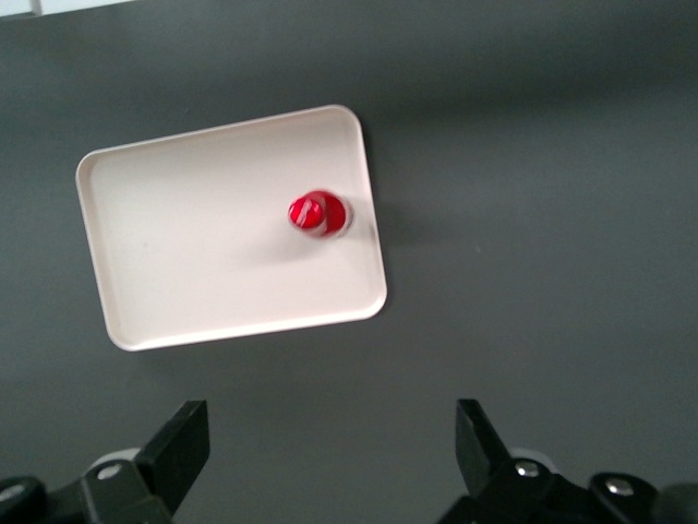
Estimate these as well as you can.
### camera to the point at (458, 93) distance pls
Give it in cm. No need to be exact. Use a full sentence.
The point at (458, 93) lies at roughly 50 cm from the camera.

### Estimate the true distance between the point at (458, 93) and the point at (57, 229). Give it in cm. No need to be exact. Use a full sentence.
The estimated distance from the point at (57, 229) to the point at (458, 93) is 53 cm.

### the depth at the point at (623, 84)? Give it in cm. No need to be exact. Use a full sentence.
The estimated depth of the point at (623, 84) from the camera is 48 cm.

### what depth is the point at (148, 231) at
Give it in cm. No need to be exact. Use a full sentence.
Looking through the camera, the point at (148, 231) is about 54 cm away.

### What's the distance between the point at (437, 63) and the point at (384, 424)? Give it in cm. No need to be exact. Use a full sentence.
The real-world distance between the point at (437, 63) and the point at (384, 424) is approximately 45 cm.

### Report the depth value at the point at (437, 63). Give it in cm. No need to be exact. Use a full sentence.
In this image, the depth of the point at (437, 63) is roughly 50 cm.

